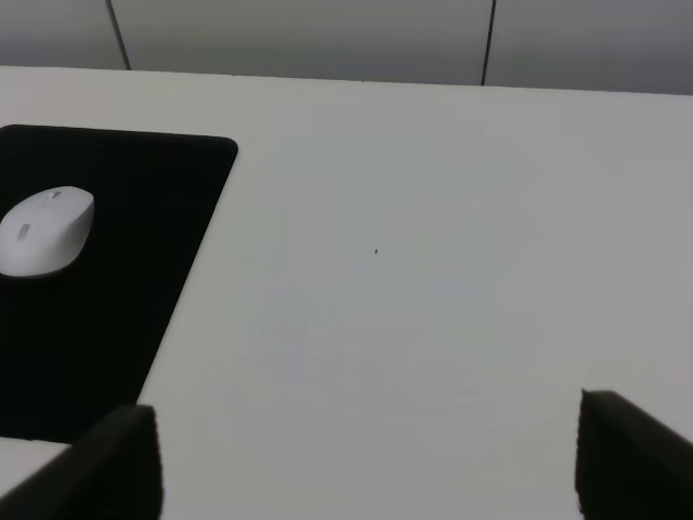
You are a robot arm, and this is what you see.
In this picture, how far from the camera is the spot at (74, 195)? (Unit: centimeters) About 53.5cm
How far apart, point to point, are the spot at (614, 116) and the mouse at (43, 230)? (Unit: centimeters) About 50.6cm
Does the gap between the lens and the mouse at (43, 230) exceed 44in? No
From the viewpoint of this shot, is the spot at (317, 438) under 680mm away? Yes
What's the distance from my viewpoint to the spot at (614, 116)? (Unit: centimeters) About 62.3cm
